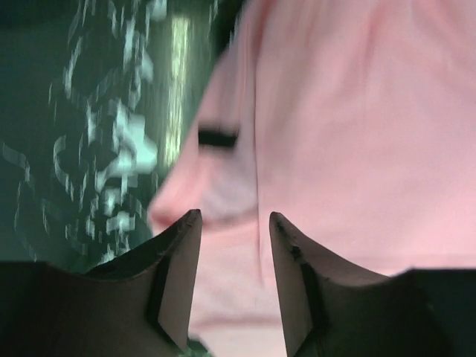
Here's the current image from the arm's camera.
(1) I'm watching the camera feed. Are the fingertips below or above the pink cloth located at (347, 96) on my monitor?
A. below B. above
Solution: A
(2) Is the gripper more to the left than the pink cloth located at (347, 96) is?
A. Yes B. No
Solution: A
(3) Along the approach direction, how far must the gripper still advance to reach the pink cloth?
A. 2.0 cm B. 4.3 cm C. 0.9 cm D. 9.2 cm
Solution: B
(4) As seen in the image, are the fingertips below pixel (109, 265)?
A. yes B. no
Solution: B
